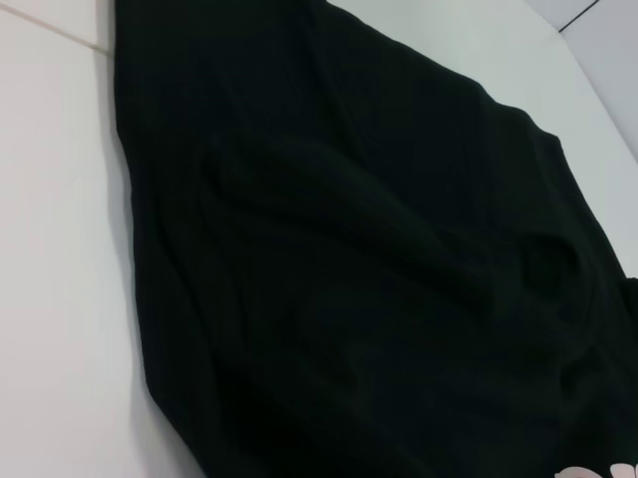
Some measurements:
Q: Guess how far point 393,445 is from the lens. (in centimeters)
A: Approximately 25.1 centimeters.
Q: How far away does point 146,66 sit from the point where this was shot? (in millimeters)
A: Approximately 285 millimeters.
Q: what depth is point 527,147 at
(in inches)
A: Approximately 22.8 inches.
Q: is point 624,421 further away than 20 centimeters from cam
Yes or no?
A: Yes.
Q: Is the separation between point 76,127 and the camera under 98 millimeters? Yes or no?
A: No.
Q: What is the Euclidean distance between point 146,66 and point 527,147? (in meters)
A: Approximately 0.406 meters.
